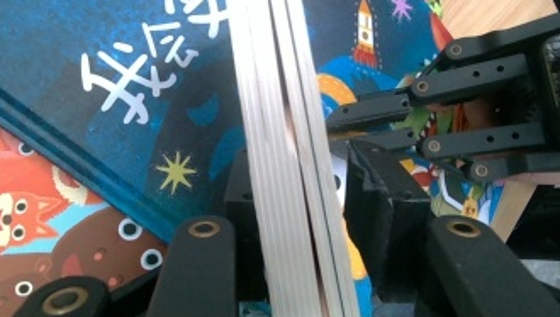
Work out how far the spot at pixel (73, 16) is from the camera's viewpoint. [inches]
5.6 inches

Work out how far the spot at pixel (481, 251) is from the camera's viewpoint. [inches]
2.6 inches

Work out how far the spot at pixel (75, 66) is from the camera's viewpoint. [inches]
5.6 inches

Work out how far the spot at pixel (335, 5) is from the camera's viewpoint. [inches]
8.2 inches

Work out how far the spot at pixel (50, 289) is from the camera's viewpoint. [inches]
2.3 inches

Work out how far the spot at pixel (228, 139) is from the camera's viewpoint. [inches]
6.6 inches

